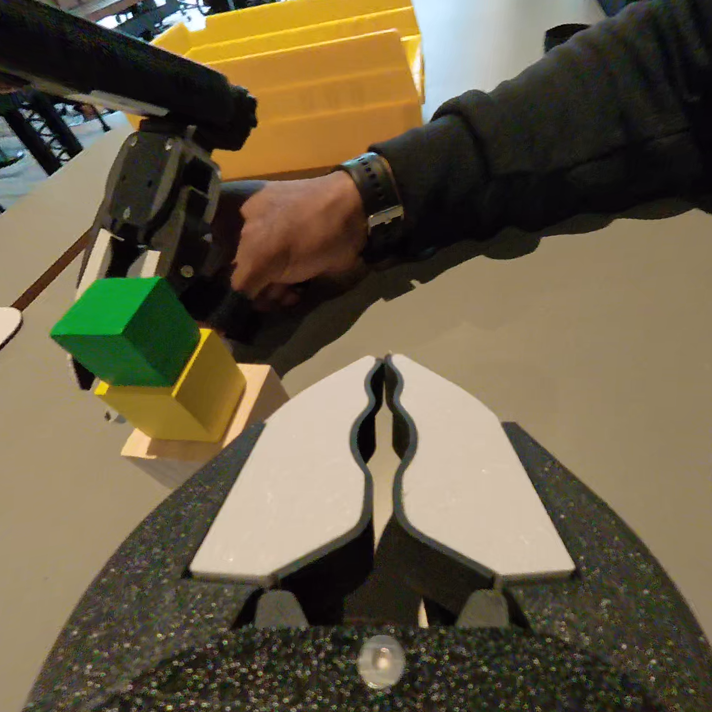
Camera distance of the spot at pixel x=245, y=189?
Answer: 0.248 m
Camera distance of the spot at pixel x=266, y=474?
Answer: 0.082 m
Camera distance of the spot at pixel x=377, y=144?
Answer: 0.269 m
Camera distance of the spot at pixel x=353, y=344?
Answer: 0.266 m
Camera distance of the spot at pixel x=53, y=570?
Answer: 0.202 m
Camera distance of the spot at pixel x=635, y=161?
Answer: 0.278 m
